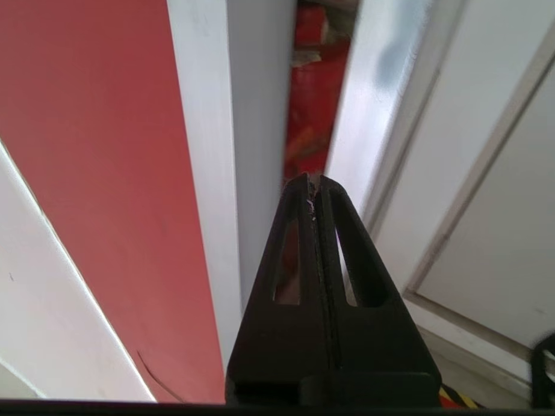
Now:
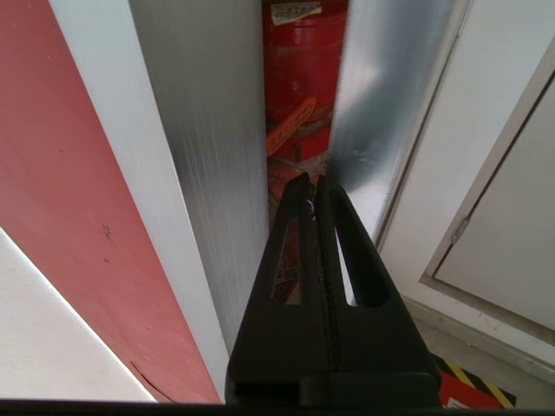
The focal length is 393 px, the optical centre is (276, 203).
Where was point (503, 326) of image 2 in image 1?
[479, 341]
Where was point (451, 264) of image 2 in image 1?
[432, 280]
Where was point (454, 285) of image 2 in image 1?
[434, 301]
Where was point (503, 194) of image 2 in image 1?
[479, 215]
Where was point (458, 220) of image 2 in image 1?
[438, 238]
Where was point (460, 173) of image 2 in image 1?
[440, 194]
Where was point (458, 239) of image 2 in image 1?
[439, 256]
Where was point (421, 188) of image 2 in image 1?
[405, 207]
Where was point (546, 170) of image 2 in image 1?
[518, 194]
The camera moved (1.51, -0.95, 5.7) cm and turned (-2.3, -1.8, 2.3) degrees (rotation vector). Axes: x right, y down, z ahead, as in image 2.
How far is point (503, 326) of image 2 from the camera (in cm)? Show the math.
Match in image 1: (479, 341)
Lens distortion: small
Corrected for the turn = (479, 341) rotated by (2.3, 1.8, -2.3) degrees = (497, 317)
Parallax in y = 317 - 326 = -9 px, too small to triangulate
Depth by eye ≈ 110.1 cm
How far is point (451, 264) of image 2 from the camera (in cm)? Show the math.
Match in image 1: (432, 280)
Lens distortion: small
Corrected for the turn = (432, 280) rotated by (2.3, 1.8, -2.3) degrees = (448, 258)
Parallax in y = 258 - 264 = -6 px, too small to triangulate
Depth by eye ≈ 101.0 cm
